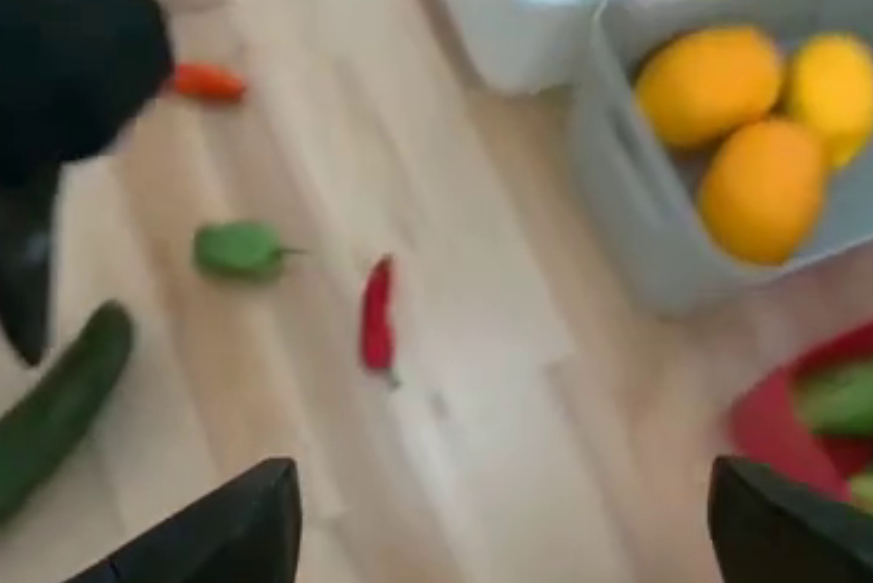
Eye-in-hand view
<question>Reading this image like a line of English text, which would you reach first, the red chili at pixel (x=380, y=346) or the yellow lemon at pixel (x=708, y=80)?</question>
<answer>The red chili.</answer>
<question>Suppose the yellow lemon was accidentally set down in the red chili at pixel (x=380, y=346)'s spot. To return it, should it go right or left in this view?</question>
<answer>Right.</answer>
